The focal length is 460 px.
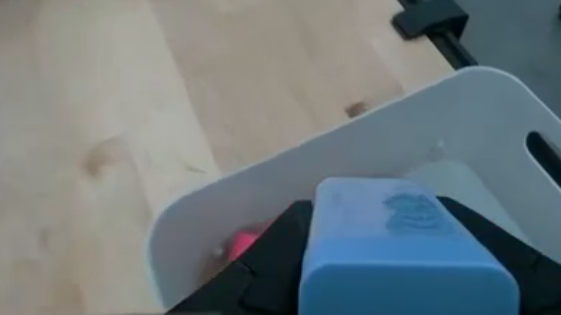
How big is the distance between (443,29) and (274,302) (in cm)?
33.2

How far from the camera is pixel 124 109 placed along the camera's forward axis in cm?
32.9

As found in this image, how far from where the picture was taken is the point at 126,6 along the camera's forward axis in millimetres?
382

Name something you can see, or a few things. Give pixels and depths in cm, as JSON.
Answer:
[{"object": "light blue block", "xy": [406, 265], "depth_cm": 5.8}]

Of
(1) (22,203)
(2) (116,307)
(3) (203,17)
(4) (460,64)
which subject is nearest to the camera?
(2) (116,307)

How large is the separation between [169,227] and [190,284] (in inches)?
1.41

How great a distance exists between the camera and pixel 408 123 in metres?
0.241

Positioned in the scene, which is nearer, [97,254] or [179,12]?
[97,254]

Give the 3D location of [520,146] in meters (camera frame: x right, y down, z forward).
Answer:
(0.126, -0.006, 0.230)

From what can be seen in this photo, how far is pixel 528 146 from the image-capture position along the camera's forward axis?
0.229m

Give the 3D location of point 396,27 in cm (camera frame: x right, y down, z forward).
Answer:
(9.0, -10.1, 34.7)

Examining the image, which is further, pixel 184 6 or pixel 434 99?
pixel 184 6

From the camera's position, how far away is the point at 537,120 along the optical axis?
21.5 cm

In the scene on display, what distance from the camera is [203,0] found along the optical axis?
38.0cm

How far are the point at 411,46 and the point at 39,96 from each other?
0.892 ft

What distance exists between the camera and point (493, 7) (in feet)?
4.780

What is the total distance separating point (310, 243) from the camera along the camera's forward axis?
0.231ft

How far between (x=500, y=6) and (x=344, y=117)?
4.675 feet
